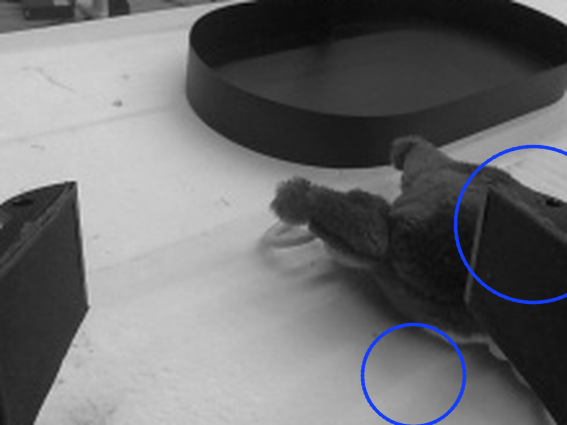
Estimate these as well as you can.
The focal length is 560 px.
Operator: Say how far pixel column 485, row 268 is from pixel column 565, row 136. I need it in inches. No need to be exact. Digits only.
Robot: 11
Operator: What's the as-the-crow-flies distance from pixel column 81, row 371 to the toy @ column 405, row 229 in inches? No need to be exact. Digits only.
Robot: 4
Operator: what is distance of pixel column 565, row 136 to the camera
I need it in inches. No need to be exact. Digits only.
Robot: 14
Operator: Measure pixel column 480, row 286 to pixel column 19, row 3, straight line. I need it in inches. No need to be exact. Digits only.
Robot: 91
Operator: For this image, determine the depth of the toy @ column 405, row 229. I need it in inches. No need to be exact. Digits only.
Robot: 7
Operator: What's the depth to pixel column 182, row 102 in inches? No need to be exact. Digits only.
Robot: 12
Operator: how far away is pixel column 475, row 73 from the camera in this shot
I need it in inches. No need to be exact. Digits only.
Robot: 16
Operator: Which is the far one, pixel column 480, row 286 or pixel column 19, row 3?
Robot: pixel column 19, row 3
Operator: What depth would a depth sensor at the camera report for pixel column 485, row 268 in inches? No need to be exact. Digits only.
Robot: 4
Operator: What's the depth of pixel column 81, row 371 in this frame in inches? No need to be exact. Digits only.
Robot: 7
